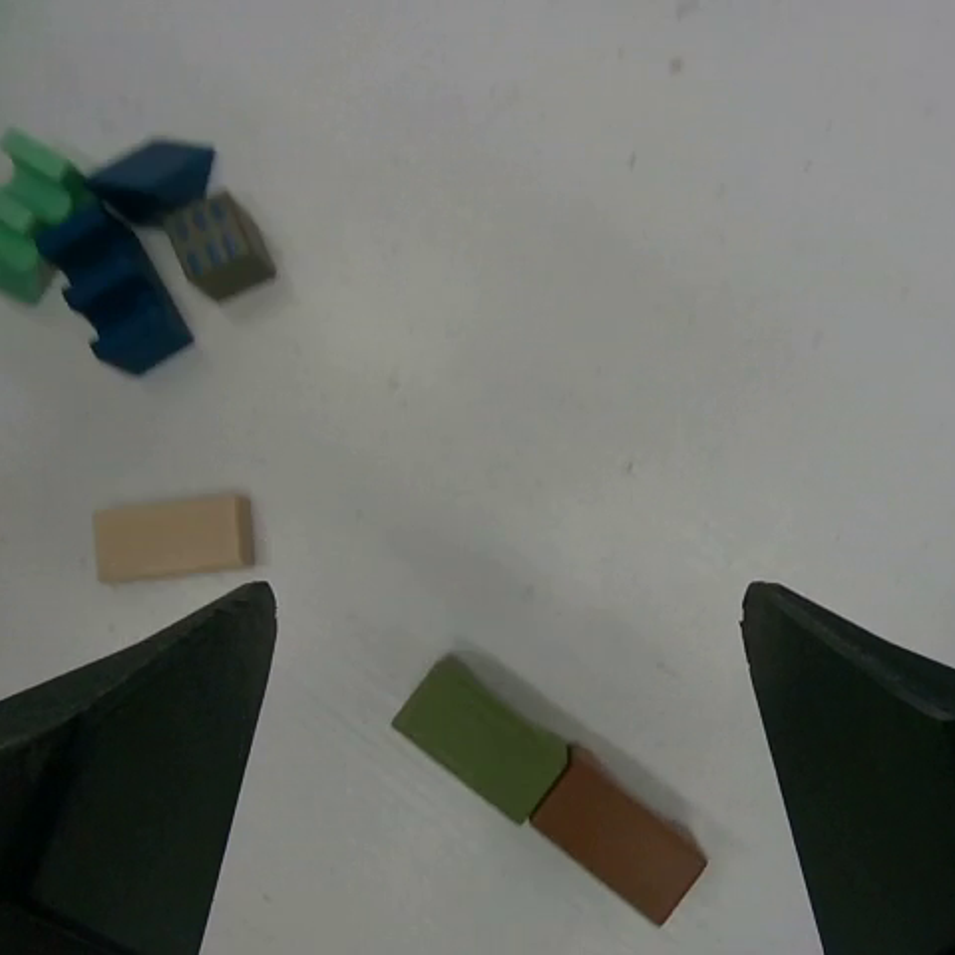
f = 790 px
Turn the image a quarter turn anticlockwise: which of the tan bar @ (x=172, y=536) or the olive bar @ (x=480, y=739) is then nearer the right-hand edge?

the olive bar

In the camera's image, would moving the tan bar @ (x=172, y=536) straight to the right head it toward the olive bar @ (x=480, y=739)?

yes

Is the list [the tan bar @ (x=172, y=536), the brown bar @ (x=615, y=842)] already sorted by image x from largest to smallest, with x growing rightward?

no

